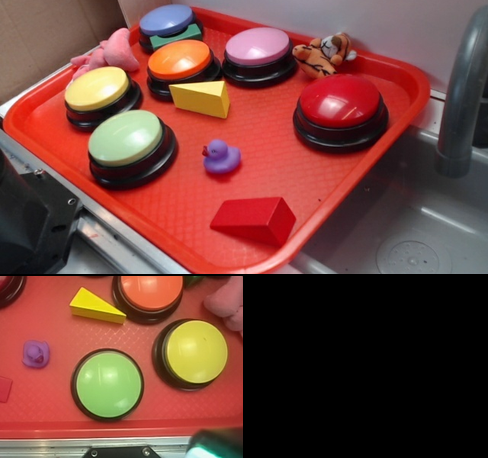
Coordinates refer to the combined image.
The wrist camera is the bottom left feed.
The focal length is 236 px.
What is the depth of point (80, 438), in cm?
27.3
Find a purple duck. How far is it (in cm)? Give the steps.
Position in the image: (35, 354)
Edge pixels: (22, 353), (49, 355)
Apparent span = sqrt((49 - 22)**2 + (355 - 353)**2) = 27 px
True span ~ 3.1 cm
Distance from the camera = focal length * true span / apparent span = 236 * 3.1 / 27 = 27.1 cm
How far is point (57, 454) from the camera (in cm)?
28.0
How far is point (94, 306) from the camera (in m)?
0.259
